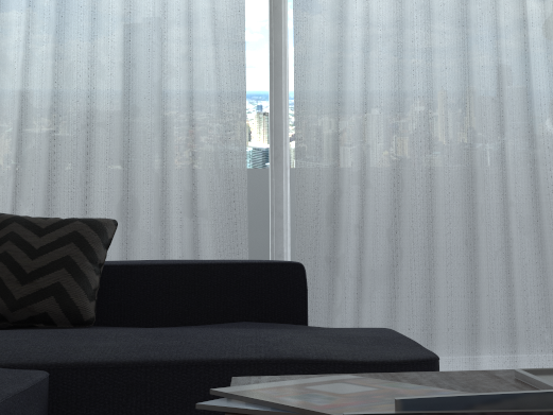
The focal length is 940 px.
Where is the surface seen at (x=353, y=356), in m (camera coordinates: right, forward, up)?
(0.17, 2.12, -0.33)

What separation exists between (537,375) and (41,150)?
264cm

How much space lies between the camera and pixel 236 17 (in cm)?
361

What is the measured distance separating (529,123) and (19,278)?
194cm

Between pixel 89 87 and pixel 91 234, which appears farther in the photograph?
pixel 89 87

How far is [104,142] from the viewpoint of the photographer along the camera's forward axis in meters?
3.61

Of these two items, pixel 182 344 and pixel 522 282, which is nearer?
pixel 182 344

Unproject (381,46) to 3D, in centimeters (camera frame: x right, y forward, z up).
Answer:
(41, 361, 63)

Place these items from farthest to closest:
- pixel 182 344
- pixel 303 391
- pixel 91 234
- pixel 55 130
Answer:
pixel 55 130 > pixel 91 234 > pixel 182 344 > pixel 303 391

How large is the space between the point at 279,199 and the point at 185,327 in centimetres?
107

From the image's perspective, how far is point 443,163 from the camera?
3589mm

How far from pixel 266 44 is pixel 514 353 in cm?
153

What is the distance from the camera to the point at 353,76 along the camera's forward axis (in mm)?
3598

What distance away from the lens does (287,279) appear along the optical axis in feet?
9.58

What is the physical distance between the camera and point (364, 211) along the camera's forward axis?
3523mm

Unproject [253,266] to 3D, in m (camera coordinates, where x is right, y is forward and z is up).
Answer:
(-0.07, 2.92, -0.18)

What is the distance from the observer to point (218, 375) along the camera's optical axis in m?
2.07

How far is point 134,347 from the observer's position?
7.14ft

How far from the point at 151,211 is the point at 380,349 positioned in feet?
5.15

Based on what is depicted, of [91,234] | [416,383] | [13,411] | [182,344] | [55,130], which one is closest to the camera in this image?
[416,383]

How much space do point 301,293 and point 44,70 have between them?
1.44m

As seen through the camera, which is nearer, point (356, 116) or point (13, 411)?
point (13, 411)

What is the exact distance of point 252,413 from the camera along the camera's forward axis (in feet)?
3.51
